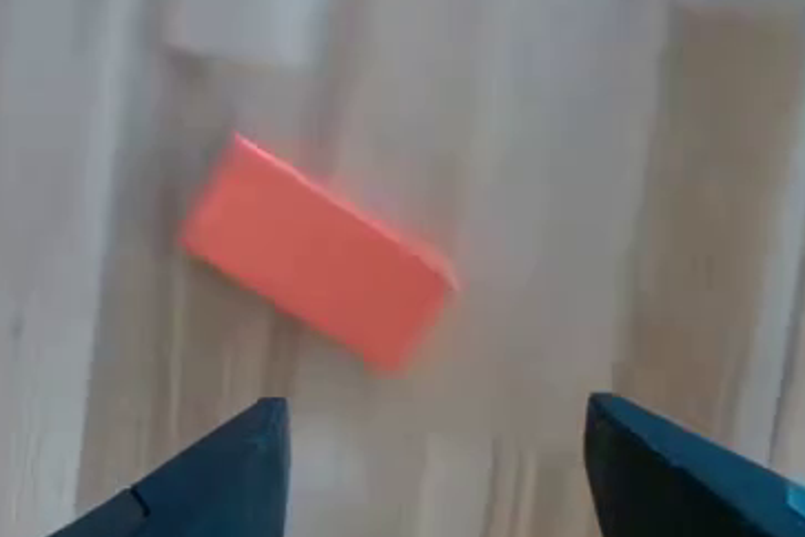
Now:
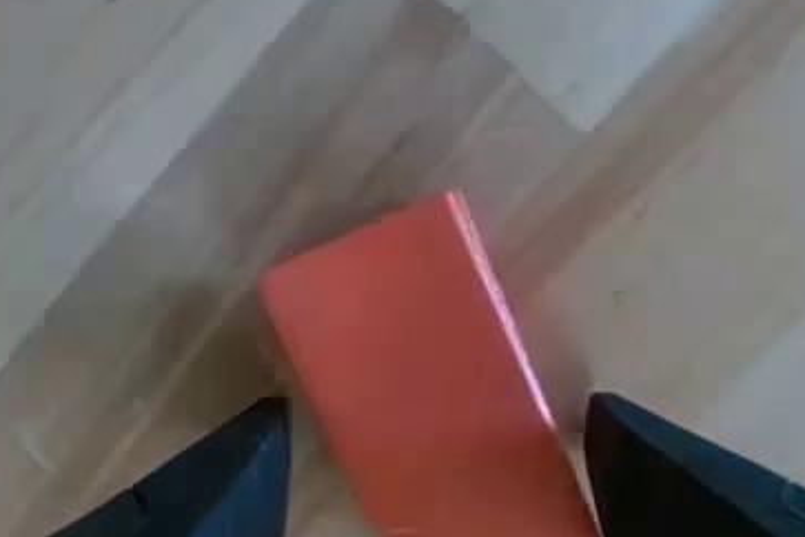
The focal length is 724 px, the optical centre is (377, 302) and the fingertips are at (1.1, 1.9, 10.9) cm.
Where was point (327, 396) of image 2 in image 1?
[263, 276]
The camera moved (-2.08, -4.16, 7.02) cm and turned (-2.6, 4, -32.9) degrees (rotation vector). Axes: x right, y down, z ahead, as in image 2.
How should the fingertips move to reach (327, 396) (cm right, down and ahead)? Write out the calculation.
Same point in image 1: (263, 276)
Lens distortion: small
Without the rotation = (263, 276) rotated by (2.6, -4, 32.9) degrees = (255, 171)
Shift in y = 171 - 396 = -225 px
Pixels from centre = 171 - 302 = -131 px
Depth = (focal length × move down - pixels from centre × move ahead) / shift = (724 × (-4.16) - (-131) × 7.02) / (-225) = (-3011.84 - (-919.62)) / (-225) = -2092.22 / (-225) = 9.3 cm
Right of the camera = (x - centre x) × depth / focal length = (327 - 377) × 9.3 / 724 = -0.6 cm
Down from the camera = (y - centre y) × depth / focal length = (396 - 302) × 9.3 / 724 = 1.2 cm
From the fingertips = (right, down, depth) - fingertips = (-0.6, 1.2, 9.3) - (1.1, 1.9, 10.9) = (-1.7, -0.7, -1.6) cm
Would the fingertips close on that exact spot? maybe
